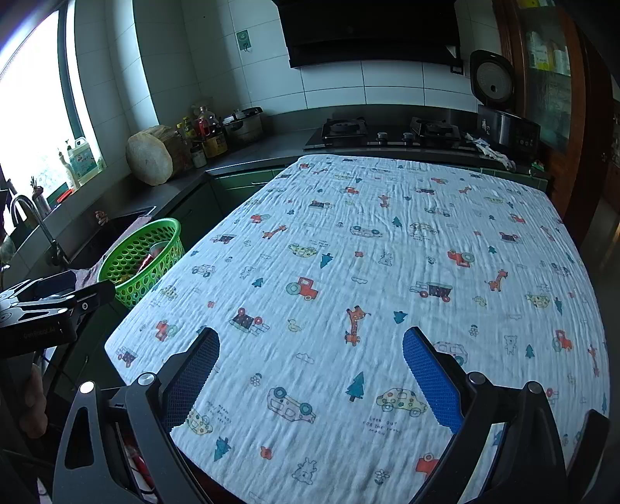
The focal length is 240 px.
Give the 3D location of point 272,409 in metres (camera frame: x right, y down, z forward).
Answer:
(-0.037, 0.147, 0.207)

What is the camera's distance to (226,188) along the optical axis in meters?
0.99

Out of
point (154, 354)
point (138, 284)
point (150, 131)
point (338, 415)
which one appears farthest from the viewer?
point (150, 131)

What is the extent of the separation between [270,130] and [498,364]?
146.3cm

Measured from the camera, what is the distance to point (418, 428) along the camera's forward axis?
0.544ft

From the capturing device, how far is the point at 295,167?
677 millimetres

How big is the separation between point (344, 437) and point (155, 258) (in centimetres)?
45.6

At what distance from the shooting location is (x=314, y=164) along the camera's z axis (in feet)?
2.21

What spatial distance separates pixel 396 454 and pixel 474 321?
6.94 inches

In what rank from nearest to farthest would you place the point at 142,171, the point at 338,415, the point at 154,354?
the point at 338,415
the point at 154,354
the point at 142,171

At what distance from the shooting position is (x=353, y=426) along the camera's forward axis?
0.18 meters

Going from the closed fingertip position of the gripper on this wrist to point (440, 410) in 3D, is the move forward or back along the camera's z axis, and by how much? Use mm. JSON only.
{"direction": "back", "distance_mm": 66}

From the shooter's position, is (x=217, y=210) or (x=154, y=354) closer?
(x=154, y=354)

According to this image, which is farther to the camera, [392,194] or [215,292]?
[392,194]

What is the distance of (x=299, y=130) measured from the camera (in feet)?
3.98

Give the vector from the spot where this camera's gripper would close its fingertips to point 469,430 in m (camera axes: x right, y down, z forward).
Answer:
(0.042, 0.008, -0.088)

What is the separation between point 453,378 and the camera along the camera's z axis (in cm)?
6.3

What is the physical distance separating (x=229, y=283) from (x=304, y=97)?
1.21 metres

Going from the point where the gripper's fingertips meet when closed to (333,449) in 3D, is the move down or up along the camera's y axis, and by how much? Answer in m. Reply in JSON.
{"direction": "down", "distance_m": 0.133}

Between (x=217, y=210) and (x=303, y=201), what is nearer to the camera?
(x=303, y=201)

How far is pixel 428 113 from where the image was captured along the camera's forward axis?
3.239 feet

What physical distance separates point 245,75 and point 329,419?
1.54 meters

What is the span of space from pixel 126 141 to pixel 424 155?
1.48 metres

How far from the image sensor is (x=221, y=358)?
25.9cm

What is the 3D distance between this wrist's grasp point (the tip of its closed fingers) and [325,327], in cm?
14.9

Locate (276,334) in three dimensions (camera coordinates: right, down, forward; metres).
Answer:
(-0.039, 0.084, 0.276)

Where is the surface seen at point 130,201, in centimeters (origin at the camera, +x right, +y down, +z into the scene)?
(-90.9, -31.7, 93.1)
